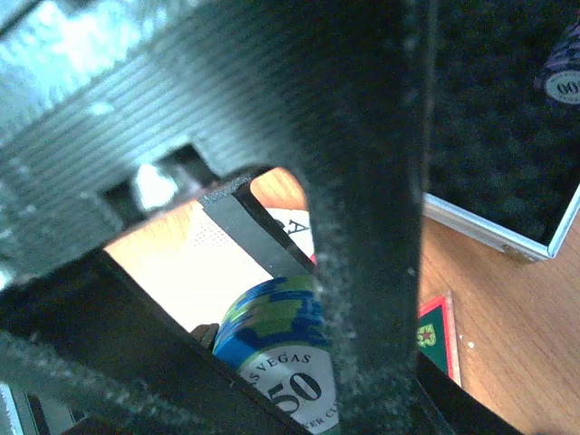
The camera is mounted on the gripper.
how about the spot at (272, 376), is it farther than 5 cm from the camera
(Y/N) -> Y
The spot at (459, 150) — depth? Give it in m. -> 0.222 m from the camera.
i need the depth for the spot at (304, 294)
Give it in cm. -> It's about 7.9 cm away.
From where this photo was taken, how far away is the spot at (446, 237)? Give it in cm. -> The camera is 22.7 cm from the spot at (446, 237).
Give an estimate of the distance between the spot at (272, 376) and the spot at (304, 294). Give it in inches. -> Estimated: 0.7 in.
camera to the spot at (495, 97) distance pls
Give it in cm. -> The spot at (495, 97) sits about 22.4 cm away.
